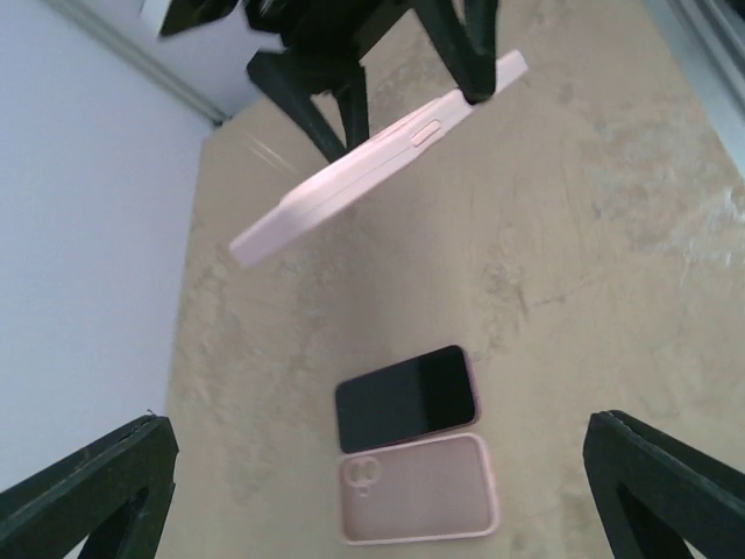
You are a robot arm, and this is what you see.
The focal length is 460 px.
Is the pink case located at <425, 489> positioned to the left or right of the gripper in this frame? Right.
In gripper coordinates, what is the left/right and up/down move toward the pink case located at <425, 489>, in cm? Right: 4.0cm, down: 25.3cm.
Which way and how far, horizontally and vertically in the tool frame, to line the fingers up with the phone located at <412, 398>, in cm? Right: 3.1cm, down: 20.2cm.
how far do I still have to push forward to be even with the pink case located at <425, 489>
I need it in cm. 19.9cm.
